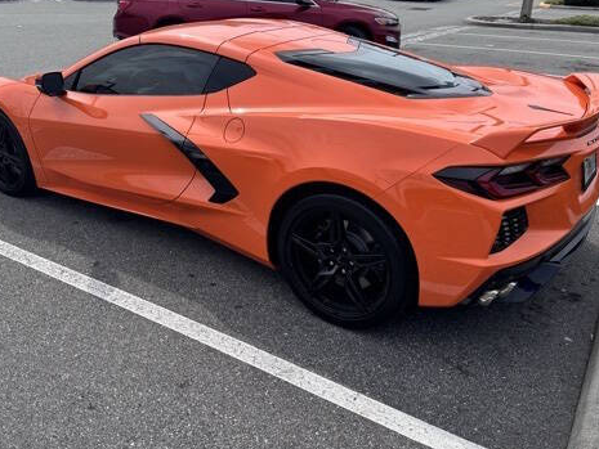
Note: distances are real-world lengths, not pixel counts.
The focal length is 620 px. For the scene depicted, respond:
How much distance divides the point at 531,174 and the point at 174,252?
2.15 m

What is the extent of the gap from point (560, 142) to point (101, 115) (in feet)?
8.69

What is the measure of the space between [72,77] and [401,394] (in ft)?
9.74

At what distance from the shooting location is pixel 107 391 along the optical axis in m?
2.63

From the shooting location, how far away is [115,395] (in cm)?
261

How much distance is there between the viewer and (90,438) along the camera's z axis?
2385 millimetres

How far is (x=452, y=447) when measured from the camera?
2439 mm

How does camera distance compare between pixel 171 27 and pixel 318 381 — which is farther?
pixel 171 27

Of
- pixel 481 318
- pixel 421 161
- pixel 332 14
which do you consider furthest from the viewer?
pixel 332 14

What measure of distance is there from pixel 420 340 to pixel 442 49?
11.1 m

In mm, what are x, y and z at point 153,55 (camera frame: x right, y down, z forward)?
(-906, -1050, 3757)

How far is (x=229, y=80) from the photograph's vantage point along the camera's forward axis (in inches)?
133

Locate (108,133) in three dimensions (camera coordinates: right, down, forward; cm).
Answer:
(-119, -57, 376)

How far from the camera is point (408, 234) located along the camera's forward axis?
2744 mm

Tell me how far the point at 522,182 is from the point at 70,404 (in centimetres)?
213

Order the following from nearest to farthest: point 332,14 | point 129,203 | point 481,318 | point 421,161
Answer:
point 421,161
point 481,318
point 129,203
point 332,14

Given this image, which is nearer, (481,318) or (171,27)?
(481,318)

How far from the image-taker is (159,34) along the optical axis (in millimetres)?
3816

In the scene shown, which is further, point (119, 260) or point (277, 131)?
point (119, 260)

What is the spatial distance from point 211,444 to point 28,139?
2.81 m

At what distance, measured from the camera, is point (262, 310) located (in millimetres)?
3283

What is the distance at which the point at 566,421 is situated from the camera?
2.61m

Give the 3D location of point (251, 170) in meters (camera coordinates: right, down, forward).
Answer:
(-0.25, -0.28, 3.16)
